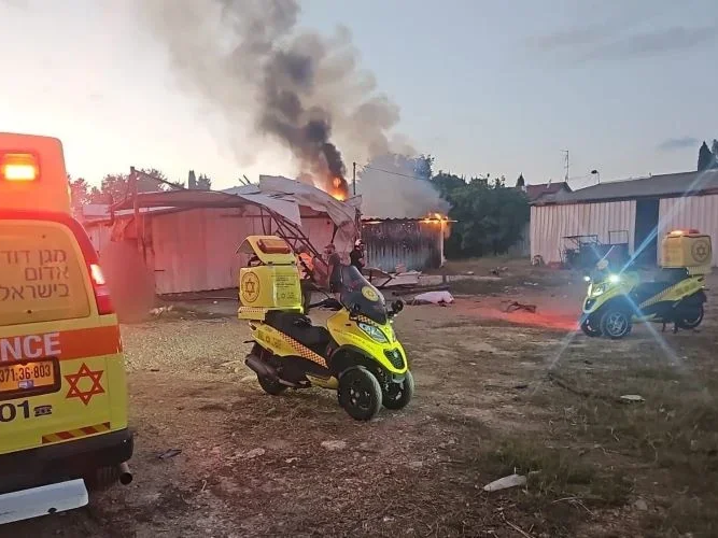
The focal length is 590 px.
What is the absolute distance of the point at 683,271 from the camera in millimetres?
9315

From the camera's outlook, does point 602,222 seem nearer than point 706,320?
No

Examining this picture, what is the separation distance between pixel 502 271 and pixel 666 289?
1462cm

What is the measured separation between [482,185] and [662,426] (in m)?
29.8

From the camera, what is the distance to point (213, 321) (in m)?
11.5

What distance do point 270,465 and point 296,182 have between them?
12.0m

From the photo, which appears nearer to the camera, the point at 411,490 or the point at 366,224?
the point at 411,490

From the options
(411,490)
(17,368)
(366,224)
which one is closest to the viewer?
(17,368)

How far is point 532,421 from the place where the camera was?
5.18 m

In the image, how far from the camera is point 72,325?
3.05m

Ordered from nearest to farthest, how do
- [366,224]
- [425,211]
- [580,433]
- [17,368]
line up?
[17,368] < [580,433] < [366,224] < [425,211]

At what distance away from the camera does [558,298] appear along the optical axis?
49.3ft

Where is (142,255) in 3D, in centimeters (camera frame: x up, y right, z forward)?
(33, -528, 1430)

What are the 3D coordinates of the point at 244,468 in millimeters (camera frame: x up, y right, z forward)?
(-1436, -821, 4230)

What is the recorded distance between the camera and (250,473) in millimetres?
4137

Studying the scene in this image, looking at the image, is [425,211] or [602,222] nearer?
[602,222]

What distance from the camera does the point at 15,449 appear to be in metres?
2.92

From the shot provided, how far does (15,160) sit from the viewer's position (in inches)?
122

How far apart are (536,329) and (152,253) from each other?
31.6 feet

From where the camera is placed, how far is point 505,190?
33.5 m

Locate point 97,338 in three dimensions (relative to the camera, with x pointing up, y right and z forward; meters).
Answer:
(-0.37, -1.40, 3.13)

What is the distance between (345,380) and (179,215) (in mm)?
11968

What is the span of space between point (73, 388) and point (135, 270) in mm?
11815
